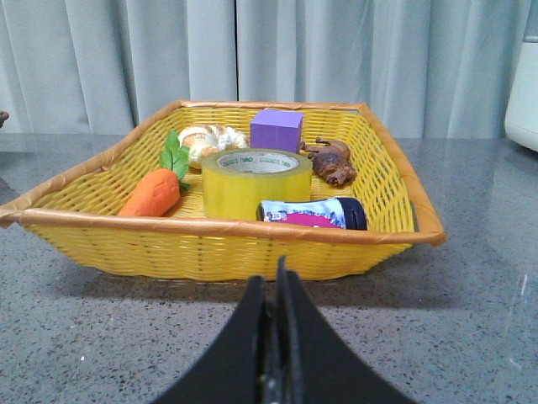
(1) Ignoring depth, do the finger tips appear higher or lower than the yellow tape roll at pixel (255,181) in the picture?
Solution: The finger tips are lower in the picture.
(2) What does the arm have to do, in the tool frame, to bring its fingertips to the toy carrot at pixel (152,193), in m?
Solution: The fingertips will meet the toy carrot at pixel (152,193) after a gripper-frame move of 0.111 metres left, 0.066 metres down and 0.264 metres forward.
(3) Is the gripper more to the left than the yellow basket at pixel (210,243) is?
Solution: No.
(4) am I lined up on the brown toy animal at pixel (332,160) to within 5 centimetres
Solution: No.
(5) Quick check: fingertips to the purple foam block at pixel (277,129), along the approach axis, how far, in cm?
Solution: Approx. 40.1 centimetres.
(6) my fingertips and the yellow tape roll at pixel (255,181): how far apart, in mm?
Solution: That's about 249 millimetres.
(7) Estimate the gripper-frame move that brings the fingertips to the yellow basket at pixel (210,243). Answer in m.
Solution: Shift 0.040 metres left, 0.052 metres down and 0.137 metres forward.
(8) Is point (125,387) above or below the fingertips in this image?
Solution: In the image, point (125,387) is below the fingertips.
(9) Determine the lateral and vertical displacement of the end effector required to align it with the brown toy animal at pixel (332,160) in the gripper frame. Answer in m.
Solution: Go 0.071 metres right and 0.063 metres down.
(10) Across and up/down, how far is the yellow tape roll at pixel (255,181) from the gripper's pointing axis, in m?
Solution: Go 0.014 metres left and 0.047 metres down.
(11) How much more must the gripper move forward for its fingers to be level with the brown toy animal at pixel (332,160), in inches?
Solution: 14.3 inches from the fingertips.
